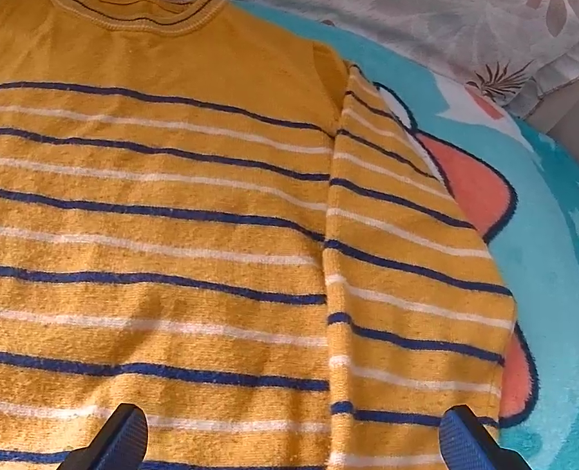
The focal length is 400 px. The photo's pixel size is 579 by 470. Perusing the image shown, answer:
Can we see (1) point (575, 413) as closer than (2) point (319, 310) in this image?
No

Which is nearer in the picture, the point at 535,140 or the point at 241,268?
the point at 241,268

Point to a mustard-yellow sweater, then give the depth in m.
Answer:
(95,253), 0.167 m

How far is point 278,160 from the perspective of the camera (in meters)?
0.238

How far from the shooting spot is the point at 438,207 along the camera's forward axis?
0.789ft

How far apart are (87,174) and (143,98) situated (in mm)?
65

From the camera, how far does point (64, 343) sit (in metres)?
0.141

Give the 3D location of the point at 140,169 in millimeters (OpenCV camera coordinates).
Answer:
(-80, -37, 202)

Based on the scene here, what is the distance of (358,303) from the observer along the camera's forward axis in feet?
0.625

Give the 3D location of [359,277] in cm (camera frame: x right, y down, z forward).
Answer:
(3.6, 2.1, 20.0)

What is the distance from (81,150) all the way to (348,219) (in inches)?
5.95

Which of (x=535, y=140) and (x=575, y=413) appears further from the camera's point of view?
(x=535, y=140)

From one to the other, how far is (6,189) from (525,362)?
34.5cm

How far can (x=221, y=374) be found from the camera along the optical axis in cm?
15.9

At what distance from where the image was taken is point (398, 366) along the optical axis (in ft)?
0.599

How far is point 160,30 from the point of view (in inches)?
10.38

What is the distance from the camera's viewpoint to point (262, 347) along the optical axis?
0.568ft

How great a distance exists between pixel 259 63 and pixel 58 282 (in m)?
0.210
